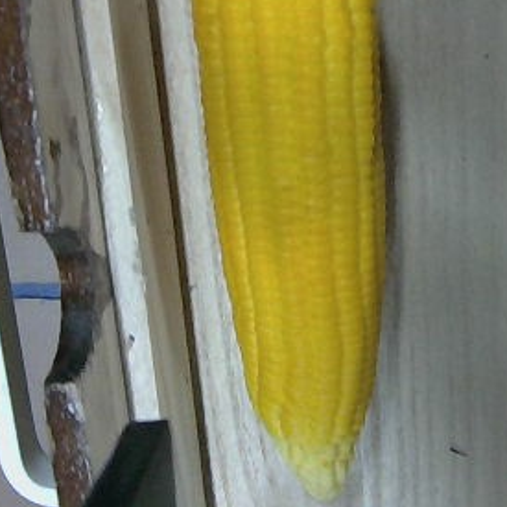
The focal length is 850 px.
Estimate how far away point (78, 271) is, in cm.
22.2
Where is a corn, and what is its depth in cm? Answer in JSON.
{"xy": [284, 15], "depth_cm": 20.9}
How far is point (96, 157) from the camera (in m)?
0.224
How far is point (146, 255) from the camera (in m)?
0.238
